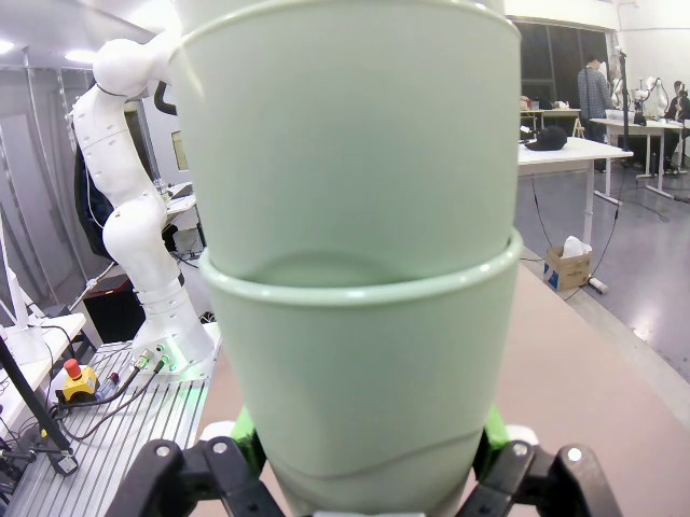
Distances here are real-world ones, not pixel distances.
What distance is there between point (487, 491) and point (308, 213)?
7.9cm

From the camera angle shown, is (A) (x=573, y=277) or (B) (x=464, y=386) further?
(A) (x=573, y=277)

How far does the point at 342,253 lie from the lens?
6.5cm

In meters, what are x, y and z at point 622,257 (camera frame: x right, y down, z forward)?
(2.107, -0.108, 2.425)

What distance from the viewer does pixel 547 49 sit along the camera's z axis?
4.909 m

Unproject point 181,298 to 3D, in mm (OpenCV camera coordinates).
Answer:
(-369, 60, 818)

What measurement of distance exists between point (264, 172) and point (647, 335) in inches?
91.90

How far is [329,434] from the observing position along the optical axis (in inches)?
3.14

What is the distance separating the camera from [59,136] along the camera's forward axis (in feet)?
11.099

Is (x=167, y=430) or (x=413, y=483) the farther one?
(x=167, y=430)

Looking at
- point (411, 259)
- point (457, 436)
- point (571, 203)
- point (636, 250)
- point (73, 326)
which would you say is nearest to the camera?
point (411, 259)

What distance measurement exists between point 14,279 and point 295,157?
3.288 feet

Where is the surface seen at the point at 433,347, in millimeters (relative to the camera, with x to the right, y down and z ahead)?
(17, 14, 71)

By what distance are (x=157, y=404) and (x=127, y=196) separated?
447mm

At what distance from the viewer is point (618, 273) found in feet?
7.427

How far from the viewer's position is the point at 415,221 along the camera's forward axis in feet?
0.209

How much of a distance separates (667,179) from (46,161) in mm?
7627

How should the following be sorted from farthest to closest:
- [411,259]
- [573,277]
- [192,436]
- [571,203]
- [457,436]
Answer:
[571,203], [573,277], [192,436], [457,436], [411,259]

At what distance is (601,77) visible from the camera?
3.313m

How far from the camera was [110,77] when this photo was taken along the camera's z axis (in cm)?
56.2

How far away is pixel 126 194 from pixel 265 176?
2.607ft

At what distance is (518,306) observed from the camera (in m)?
0.624

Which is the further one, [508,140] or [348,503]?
[348,503]
